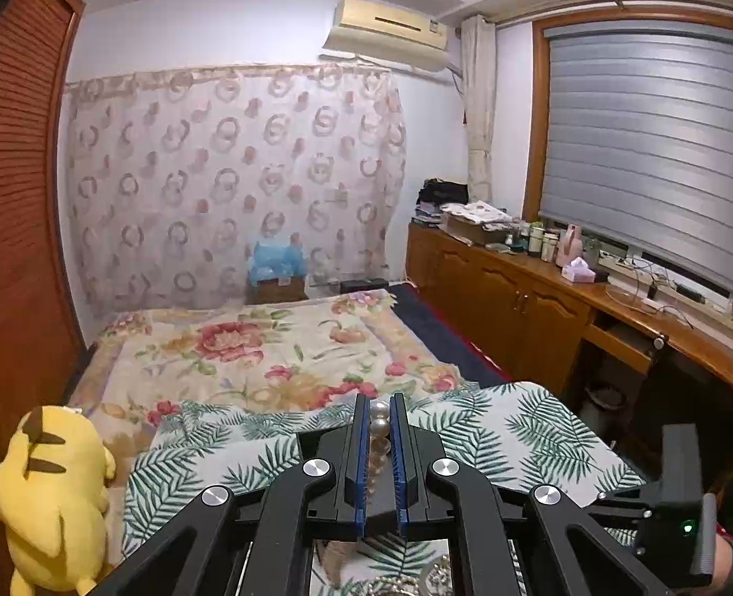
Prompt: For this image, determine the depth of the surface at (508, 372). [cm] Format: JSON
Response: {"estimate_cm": 162.8}

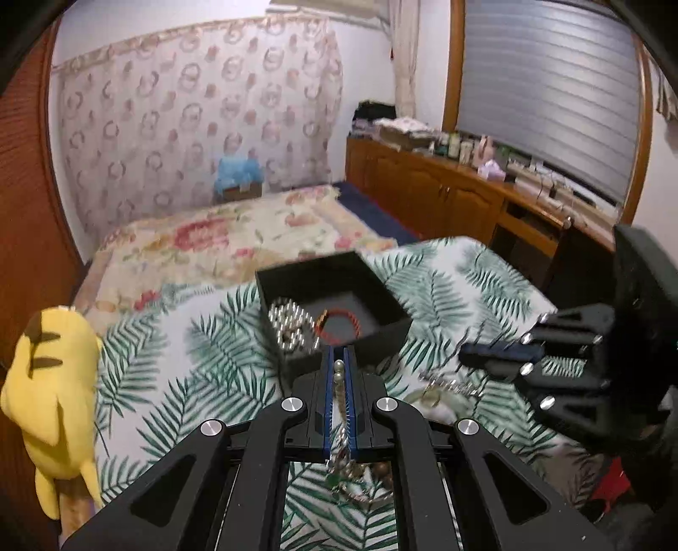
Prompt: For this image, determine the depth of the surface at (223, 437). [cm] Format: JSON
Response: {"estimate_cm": 6.1}

